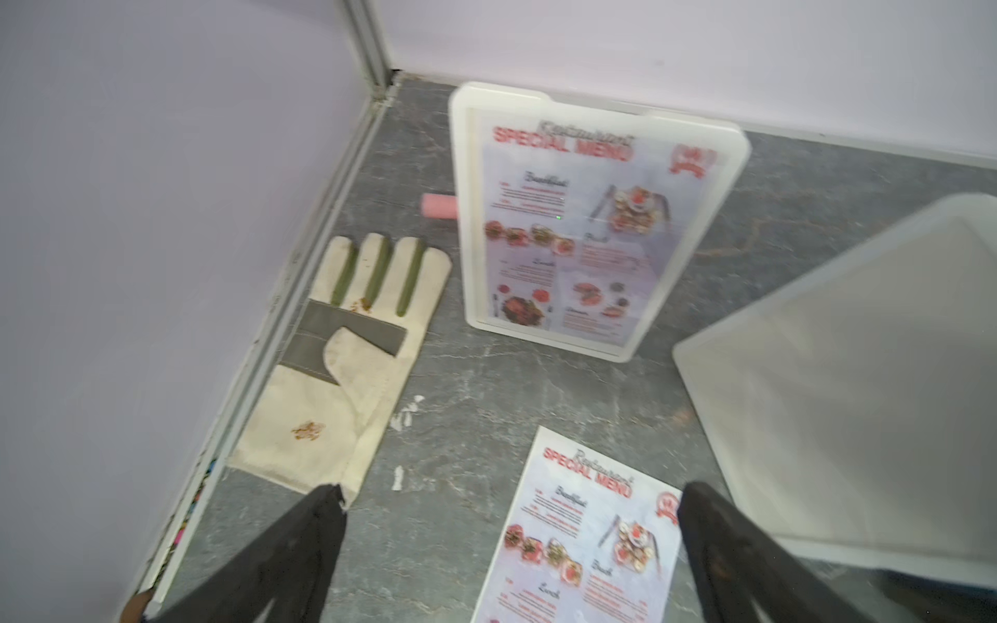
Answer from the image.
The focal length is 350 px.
Question: Horizontally, is the empty white holder near (x=863, y=389) to the left or right of the gripper in the frame?
1: left 2: right
Answer: 2

Question: The location of the empty white holder near (x=863, y=389): how do I move the filled menu holder near (x=588, y=216) there, using the camera's left/right, up/down and forward/back?
1: 15.7 centimetres right / 10.4 centimetres down / 3.2 centimetres back 2: 15.7 centimetres right / 10.4 centimetres up / 3.2 centimetres back 3: 15.7 centimetres left / 10.4 centimetres up / 3.2 centimetres back 4: 15.7 centimetres left / 10.4 centimetres down / 3.2 centimetres back
Answer: 1

